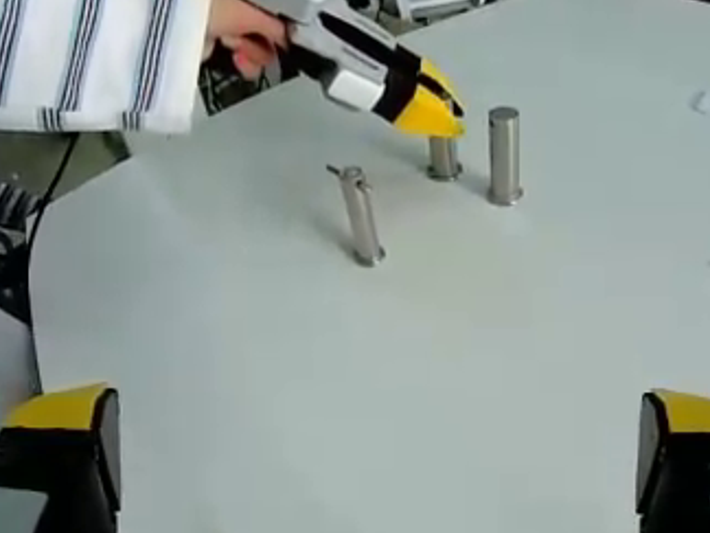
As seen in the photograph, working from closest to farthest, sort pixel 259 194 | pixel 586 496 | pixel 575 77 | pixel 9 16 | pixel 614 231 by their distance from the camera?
pixel 586 496 → pixel 9 16 → pixel 614 231 → pixel 259 194 → pixel 575 77

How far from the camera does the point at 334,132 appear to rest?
427 mm

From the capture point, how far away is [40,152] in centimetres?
278.1

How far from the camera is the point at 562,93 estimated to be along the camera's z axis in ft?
1.346

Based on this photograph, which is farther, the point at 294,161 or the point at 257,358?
the point at 294,161

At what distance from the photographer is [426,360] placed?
22.5 centimetres

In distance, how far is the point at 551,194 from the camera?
30.0cm

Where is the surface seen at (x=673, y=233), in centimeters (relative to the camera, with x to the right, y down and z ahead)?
(20.2, -1.3, 24.6)

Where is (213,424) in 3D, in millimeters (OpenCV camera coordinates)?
(-69, 81, 216)

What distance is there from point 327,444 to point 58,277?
276 mm

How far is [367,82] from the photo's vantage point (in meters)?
0.260

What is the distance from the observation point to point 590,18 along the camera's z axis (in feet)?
1.945

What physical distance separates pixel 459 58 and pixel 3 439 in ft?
1.890

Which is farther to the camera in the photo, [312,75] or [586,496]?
[312,75]

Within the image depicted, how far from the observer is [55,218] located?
16.11 inches

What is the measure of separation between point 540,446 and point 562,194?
186mm

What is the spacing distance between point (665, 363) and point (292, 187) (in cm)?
29.1

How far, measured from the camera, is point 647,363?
0.191m

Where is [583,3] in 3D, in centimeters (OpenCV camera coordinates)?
(42.3, -46.3, 67.3)

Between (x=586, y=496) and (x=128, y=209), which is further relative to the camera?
(x=128, y=209)

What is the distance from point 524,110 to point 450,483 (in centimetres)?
34.1

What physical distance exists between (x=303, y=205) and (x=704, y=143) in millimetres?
343

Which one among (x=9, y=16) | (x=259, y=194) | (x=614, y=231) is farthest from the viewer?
(x=259, y=194)
